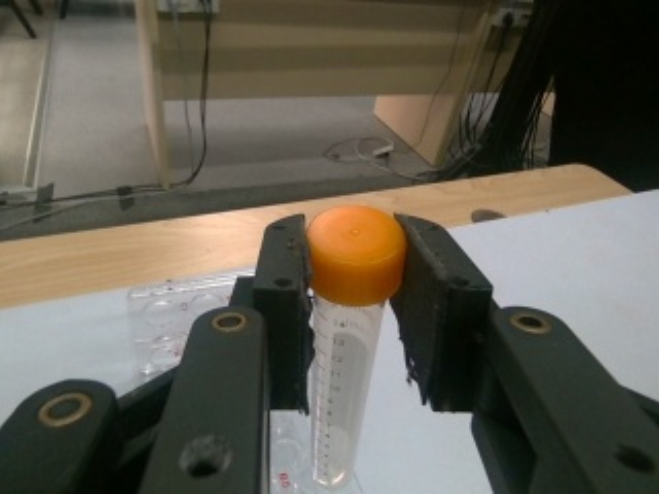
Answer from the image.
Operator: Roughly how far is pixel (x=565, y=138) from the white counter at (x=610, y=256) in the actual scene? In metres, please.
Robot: 1.131 metres
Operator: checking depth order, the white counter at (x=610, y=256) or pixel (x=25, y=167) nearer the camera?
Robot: the white counter at (x=610, y=256)
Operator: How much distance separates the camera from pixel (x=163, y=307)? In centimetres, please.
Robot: 22.3 centimetres
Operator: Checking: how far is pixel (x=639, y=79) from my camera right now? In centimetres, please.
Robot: 116.0 centimetres
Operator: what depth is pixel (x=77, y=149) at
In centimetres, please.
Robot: 167.9 centimetres
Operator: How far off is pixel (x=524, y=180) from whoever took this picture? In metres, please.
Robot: 0.582 metres
